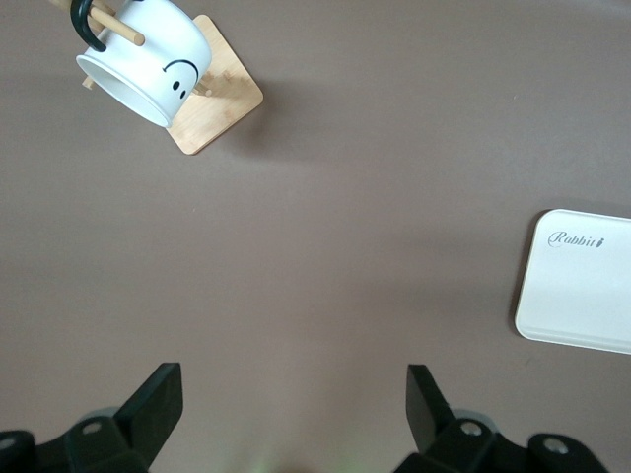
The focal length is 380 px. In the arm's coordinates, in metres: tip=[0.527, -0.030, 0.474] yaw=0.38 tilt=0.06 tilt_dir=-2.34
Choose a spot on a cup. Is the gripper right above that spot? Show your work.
Cup: at (149, 62)
Where the gripper would land: (327, 245)
Offset right in the image ≈ -0.143 m
Offset up in the image ≈ 0.201 m
Image right, in the arm's axes = (cos(yaw), sin(yaw)) = (cos(0.38), sin(0.38)) = (0.929, 0.371)
Image up, in the arm's axes = (-sin(yaw), cos(yaw)) = (-0.371, 0.929)
Move = offset right * image right + offset up * image up = -0.143 * (0.929, 0.371) + 0.201 * (-0.371, 0.929) = (-0.207, 0.134) m
Goal = tip + move = (0.527, -0.030) + (-0.207, 0.134) = (0.320, 0.104) m
Length of the move = sqrt((-0.207)^2 + 0.134^2) = 0.247 m
Lined up (within 0.02 m)? 0.247 >= 0.02, so no
